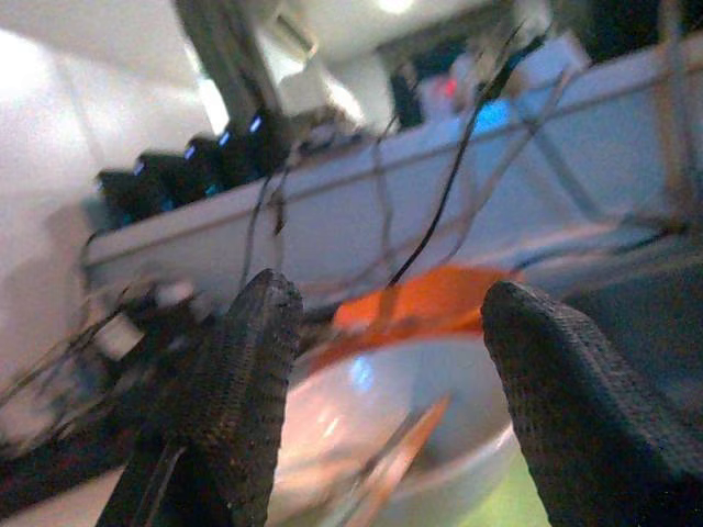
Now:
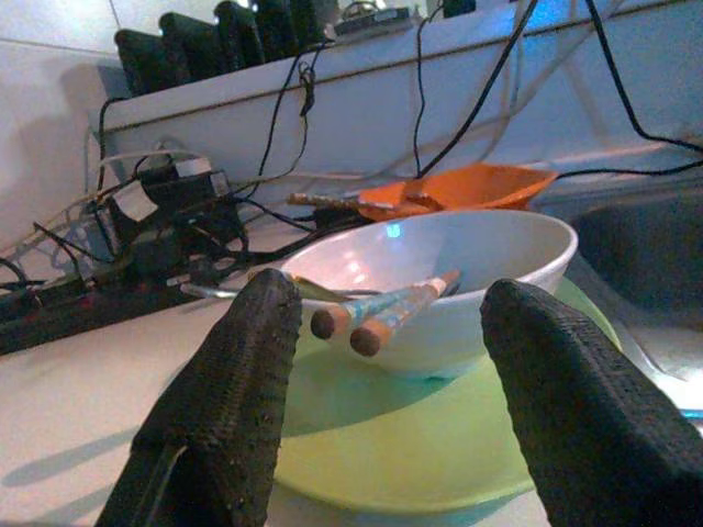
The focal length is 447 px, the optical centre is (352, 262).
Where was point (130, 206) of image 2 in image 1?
[113, 342]
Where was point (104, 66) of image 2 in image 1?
[86, 205]
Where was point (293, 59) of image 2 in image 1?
[263, 182]
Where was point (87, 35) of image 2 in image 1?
[69, 178]
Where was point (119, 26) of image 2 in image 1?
[99, 165]
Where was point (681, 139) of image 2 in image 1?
[637, 215]
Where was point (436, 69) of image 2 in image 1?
[397, 178]
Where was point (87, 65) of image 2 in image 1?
[70, 205]
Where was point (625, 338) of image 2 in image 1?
hidden
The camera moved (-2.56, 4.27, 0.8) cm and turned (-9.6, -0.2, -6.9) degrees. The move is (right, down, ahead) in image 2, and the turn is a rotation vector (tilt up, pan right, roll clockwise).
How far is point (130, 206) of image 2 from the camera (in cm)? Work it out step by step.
Match in image 1: (113, 342)
Lens distortion: small
With the camera's turn undone = (113, 342) rotated by (9.6, 0.2, 6.9) degrees = (114, 238)
Parallax in y = 238 - 206 = 32 px
Pixels from centre = 238 - 262 = -24 px
Depth = (focal length * move down - pixels from centre * move ahead) / parallax = (447 * 4.27 - (-24) * 0.8) / 32 = (1908.69 - (-19.2)) / 32 = 1927.89 / 32 = 60.2 cm
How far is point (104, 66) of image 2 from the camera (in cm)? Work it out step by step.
Match in image 1: (86, 205)
Lens distortion: small
With the camera's turn undone = (86, 205) rotated by (9.6, 0.2, 6.9) degrees = (91, 93)
Parallax in y = 93 - 66 = 27 px
Pixels from centre = 93 - 262 = -169 px
Depth = (focal length * move down - pixels from centre * move ahead) / parallax = (447 * 4.27 - (-169) * 0.8) / 27 = (1908.69 - (-135.2)) / 27 = 2043.89 / 27 = 75.7 cm
